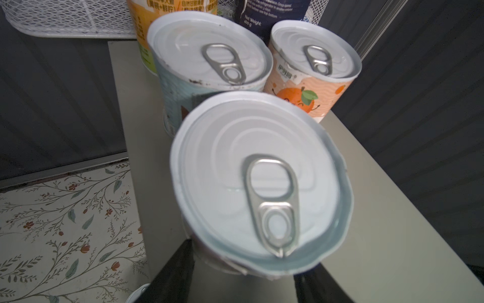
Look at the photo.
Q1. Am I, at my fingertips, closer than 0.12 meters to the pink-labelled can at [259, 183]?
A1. yes

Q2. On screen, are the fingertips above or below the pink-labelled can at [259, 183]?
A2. below

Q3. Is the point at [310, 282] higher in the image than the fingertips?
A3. no

